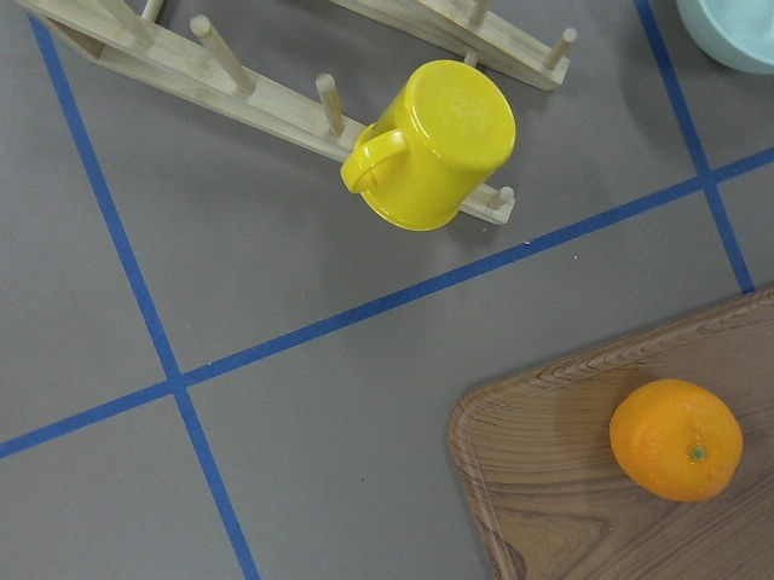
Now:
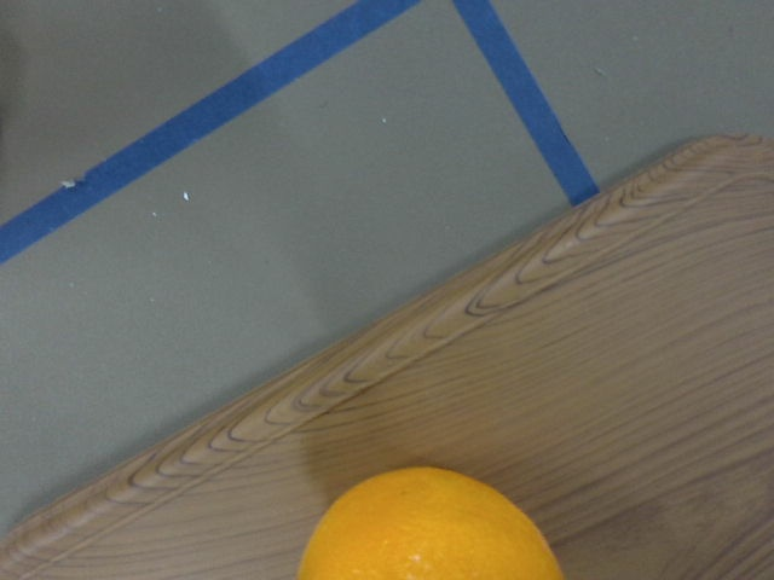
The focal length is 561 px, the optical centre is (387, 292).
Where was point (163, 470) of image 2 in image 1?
[555, 374]
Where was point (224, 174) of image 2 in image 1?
[594, 251]
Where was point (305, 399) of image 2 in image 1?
[623, 355]
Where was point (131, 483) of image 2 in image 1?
[538, 377]
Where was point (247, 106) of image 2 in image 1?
[610, 224]
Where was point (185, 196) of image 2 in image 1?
[575, 257]
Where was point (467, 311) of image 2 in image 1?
[698, 330]
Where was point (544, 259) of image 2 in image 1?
[733, 314]
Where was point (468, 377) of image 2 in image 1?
[694, 359]
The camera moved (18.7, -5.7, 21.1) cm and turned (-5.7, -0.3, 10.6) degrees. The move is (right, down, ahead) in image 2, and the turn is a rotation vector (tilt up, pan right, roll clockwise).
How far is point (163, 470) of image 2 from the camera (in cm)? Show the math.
In image 1: (555, 374)
Lens distortion: small
Corrected for the turn = (555, 374) rotated by (5.7, 0.3, -10.6) degrees = (564, 286)
Parallax in x = 564 - 163 = 401 px
Pixels from centre = 564 - 387 = 177 px
Depth = (focal length · move right - pixels from centre · move ahead) / parallax = (561 · 18.7 - 177 · 21.1) / 401 = (10490.7 - 3734.7) / 401 = 6756 / 401 = 16.8 cm
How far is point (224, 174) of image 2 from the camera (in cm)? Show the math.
In image 1: (594, 251)
Lens distortion: small
Corrected for the turn = (594, 251) rotated by (5.7, 0.3, -10.6) degrees = (584, 156)
Parallax in x = 584 - 224 = 360 px
Pixels from centre = 584 - 387 = 197 px
Depth = (focal length · move right - pixels from centre · move ahead) / parallax = (561 · 18.7 - 197 · 21.1) / 360 = (10490.7 - 4156.7) / 360 = 6334 / 360 = 17.6 cm
